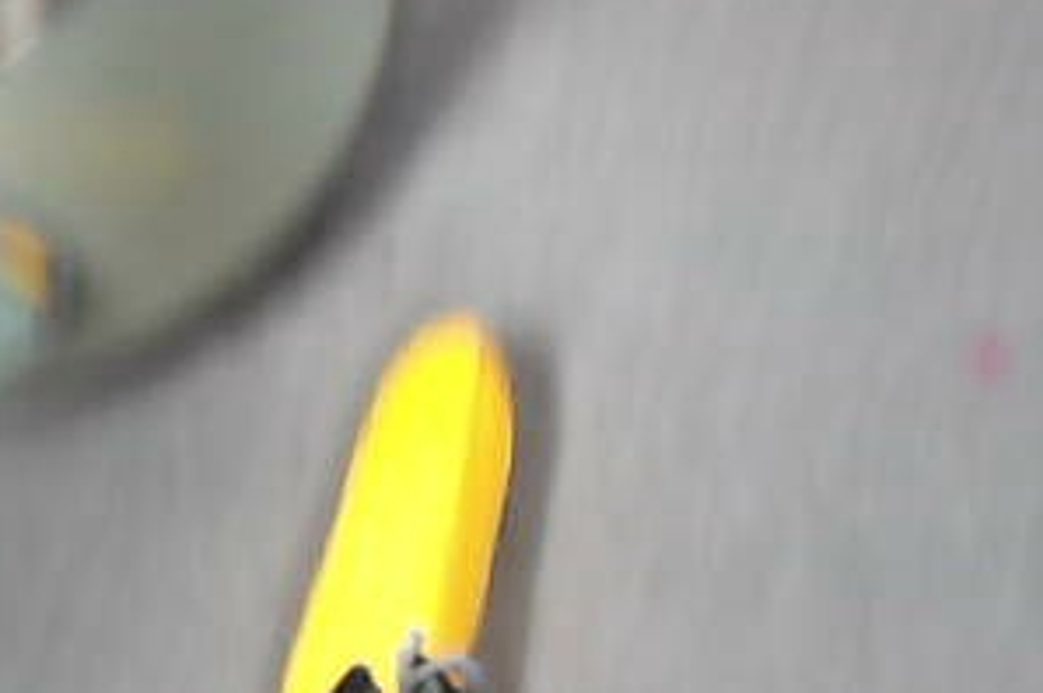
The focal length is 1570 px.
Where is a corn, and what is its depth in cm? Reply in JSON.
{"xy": [411, 512], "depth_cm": 36.8}
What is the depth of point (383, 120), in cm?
45.9
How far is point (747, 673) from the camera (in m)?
0.36
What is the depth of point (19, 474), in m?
0.45
